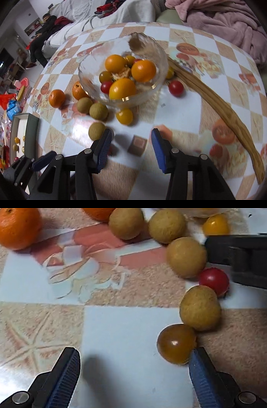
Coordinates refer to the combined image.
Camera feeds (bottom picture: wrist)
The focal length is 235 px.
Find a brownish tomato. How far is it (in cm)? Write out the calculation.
Pixel: (177, 344)
Opposite edges: (167, 360), (185, 324)
Size in the image = √((185 − 167)² + (360 − 324)²) = 40 px
Physical size ≈ 2.3 cm
Distance = focal length × physical size / size in the image = 235 × 2.3 / 40 = 13.5 cm
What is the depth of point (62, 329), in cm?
13.8
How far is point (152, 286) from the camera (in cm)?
15.5
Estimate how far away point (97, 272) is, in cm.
15.7
